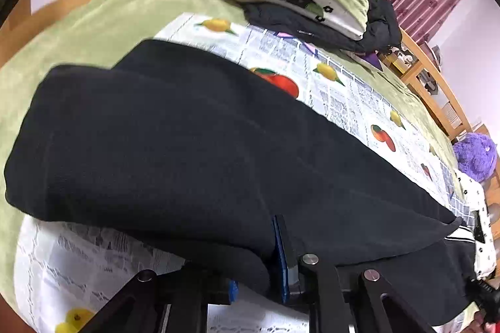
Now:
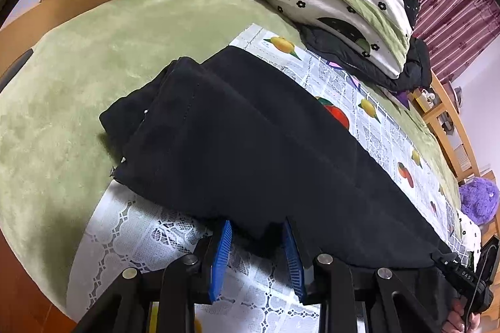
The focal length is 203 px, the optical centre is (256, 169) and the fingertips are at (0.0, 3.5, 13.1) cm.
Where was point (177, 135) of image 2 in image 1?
[48, 142]
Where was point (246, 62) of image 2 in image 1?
[161, 49]
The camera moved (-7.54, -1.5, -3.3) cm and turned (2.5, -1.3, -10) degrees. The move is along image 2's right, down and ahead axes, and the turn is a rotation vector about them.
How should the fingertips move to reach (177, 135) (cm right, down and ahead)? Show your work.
In image 1: (48, 142)
Lens distortion: too large to triangulate
Depth ≈ 12.0 cm
Right of the camera ≈ -5.0 cm
Down from the camera ≈ -2.2 cm
Offset = (right, down, depth) − fingertips = (-5.0, -2.2, 12.0) − (0.0, 3.5, 13.1) = (-5.0, -5.7, -1.1) cm
Between the fingers? no
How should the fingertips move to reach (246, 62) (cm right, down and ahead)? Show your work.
In image 1: (161, 49)
Lens distortion: too large to triangulate
Depth ≈ 23.6 cm
Right of the camera ≈ -1.2 cm
Down from the camera ≈ -14.0 cm
Offset = (right, down, depth) − fingertips = (-1.2, -14.0, 23.6) − (0.0, 3.5, 13.1) = (-1.2, -17.5, 10.5) cm
Between the fingers? no
